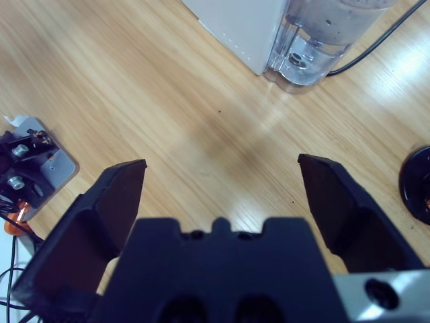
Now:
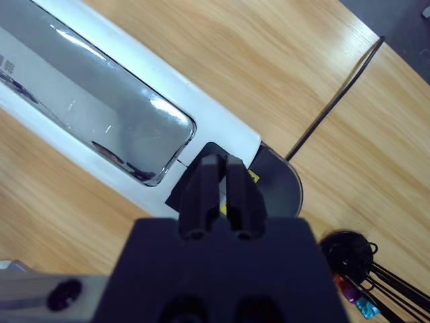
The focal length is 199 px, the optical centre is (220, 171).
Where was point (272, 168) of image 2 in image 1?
out of view
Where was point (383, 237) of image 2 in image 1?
out of view
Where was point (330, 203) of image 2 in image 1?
[421, 111]
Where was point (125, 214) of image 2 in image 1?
[174, 83]
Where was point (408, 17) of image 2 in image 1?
out of view
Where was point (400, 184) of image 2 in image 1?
out of view
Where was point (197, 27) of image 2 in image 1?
out of view
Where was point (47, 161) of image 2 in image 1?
[105, 18]
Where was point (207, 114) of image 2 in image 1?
out of view
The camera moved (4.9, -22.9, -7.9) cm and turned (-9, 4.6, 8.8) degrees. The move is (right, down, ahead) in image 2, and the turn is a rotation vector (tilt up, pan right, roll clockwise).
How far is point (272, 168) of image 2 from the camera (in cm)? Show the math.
Same point in image 1: out of view, so can't triangulate
Estimated depth ≈ 17.6 cm
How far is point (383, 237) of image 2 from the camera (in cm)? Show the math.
Same point in image 1: out of view, so can't triangulate
Estimated depth ≈ 36.8 cm
